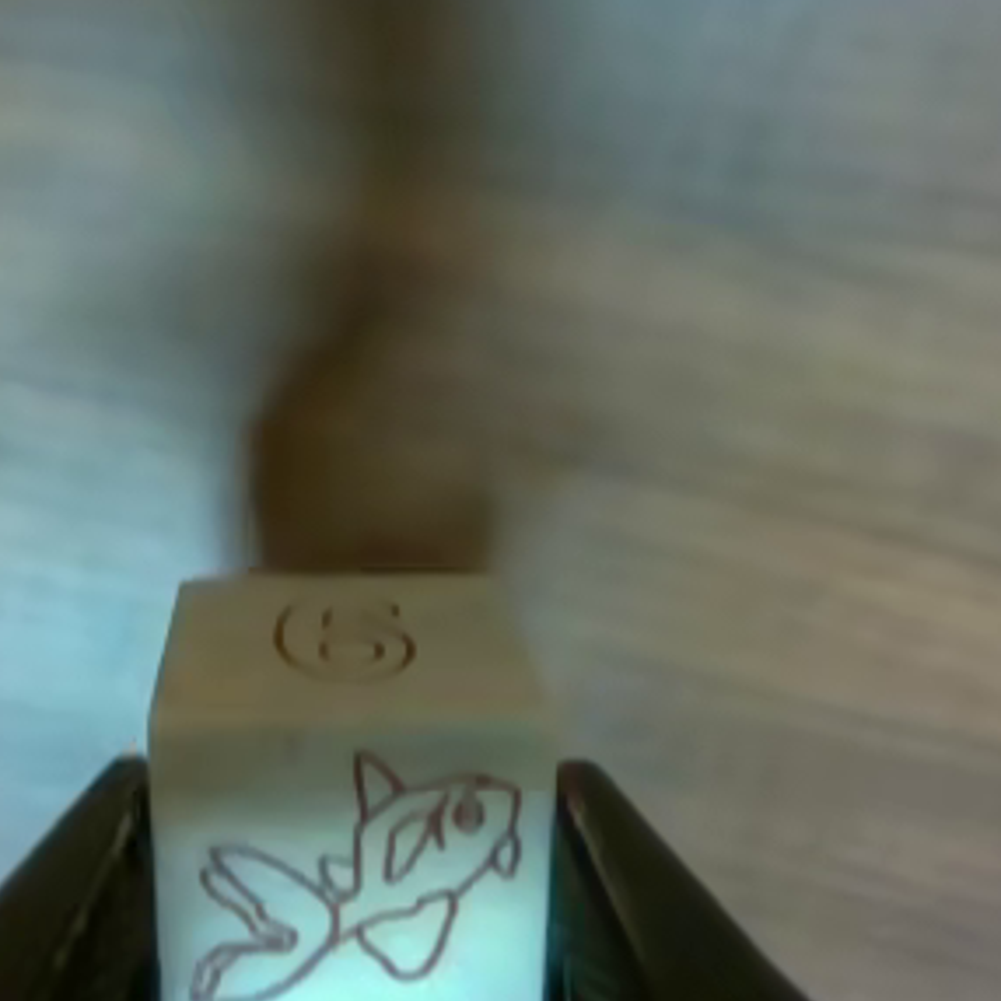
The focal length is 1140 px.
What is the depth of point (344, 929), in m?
0.083
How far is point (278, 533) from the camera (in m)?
0.121
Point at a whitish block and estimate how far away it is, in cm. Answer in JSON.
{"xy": [348, 712], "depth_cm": 8.4}
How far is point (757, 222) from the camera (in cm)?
10.8
